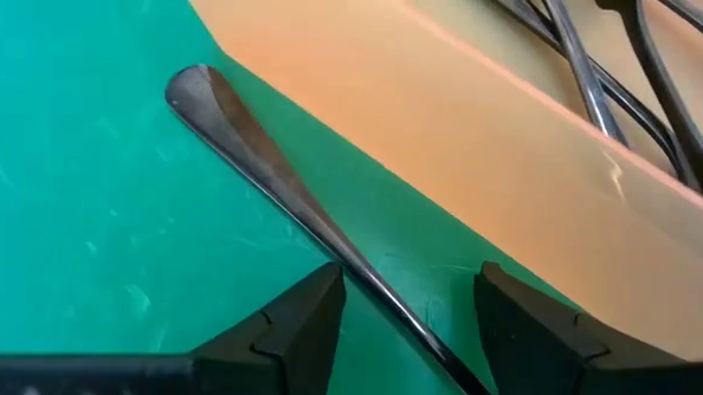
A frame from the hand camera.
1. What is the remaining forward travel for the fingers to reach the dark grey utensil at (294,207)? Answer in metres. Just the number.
0.011
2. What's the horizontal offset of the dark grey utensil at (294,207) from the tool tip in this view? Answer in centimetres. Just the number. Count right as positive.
-3.3
